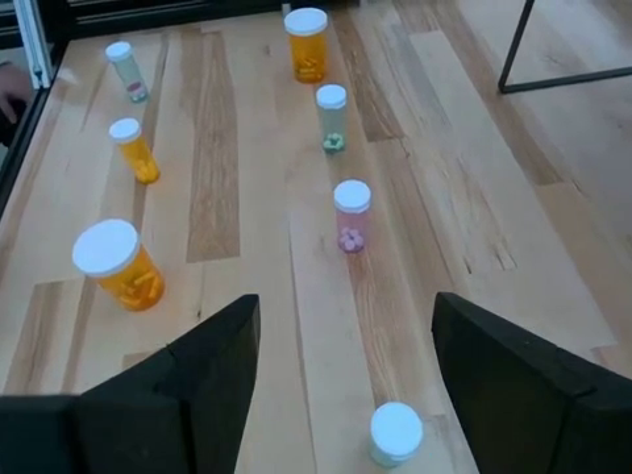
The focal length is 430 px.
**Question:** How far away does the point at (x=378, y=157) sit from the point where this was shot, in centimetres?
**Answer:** Approximately 41.8 centimetres.

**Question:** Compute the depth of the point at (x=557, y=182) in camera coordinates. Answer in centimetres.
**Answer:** 38.6 centimetres or so.

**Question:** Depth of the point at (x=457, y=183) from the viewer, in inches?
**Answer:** Looks like 15.5 inches.

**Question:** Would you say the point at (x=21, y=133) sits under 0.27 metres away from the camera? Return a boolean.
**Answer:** false

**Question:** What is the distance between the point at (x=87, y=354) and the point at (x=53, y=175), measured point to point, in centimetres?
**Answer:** approx 21.6 centimetres

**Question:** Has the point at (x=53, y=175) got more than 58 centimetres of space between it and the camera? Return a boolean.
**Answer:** false

